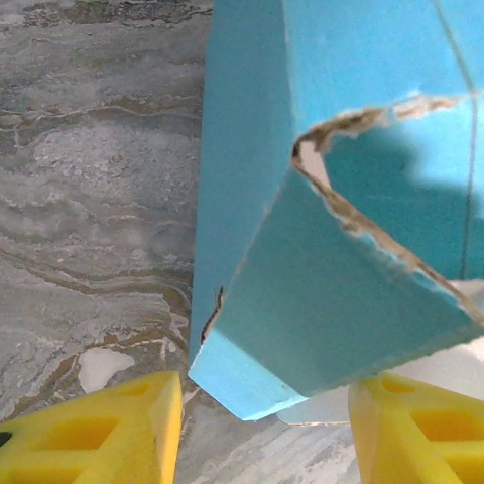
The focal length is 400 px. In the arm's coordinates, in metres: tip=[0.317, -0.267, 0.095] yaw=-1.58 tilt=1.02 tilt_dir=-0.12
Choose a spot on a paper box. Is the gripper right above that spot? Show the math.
Paper box: at (353, 253)
Where the gripper would land: (262, 391)
Gap right in the picture ~ 0.002 m
Gap up in the picture ~ 0.007 m
Picture right, in the arm's axes = (cos(yaw), sin(yaw)) = (cos(-1.58), sin(-1.58)) = (-0.009, -1.000)
Picture up, in the arm's axes = (-sin(yaw), cos(yaw)) = (1.000, -0.009)
Move = gap right * picture right + gap up * picture up = 0.002 * (-0.009, -1.000) + 0.007 * (1.000, -0.009) = (0.007, -0.002) m
New position = tip + move = (0.317, -0.267) + (0.007, -0.002) = (0.324, -0.269) m
Distance to move = sqrt(0.007**2 + (-0.002)**2) = 0.007 m
Lined up (within 0.02 m)? 0.007 < 0.02, so yes
